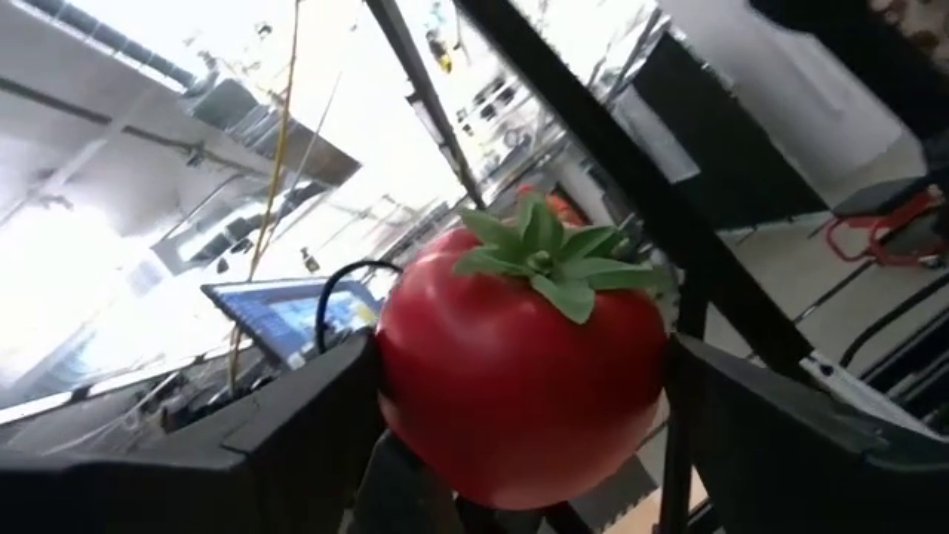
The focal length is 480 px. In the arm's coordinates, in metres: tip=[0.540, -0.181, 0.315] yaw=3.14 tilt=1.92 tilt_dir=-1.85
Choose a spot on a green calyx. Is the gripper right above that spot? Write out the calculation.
Green calyx: pixel (539, 251)
Where the gripper would land: (523, 355)
Error right in the image ≈ 0.016 m
Error up in the image ≈ -0.009 m (as if seen from straight overhead; perspective puts the point's pixel above the landing spot)
Image right, in the arm's axes = (cos(yaw), sin(yaw)) = (cos(3.14), sin(3.14)) = (-1.000, 0.002)
Image up, in the arm's axes = (-sin(yaw), cos(yaw)) = (-0.002, -1.000)
Move = error right · image right + error up · image up = 0.016 · (-1.000, 0.002) + (-0.009) · (-0.002, -1.000) = (-0.016, 0.009) m
Target = tip + move = (0.540, -0.181) + (-0.016, 0.009) = (0.524, -0.172) m
Length of the move = √((-0.016)² + 0.009²) = 0.018 m
Lined up (within 0.02 m)? 0.018 < 0.02, so yes
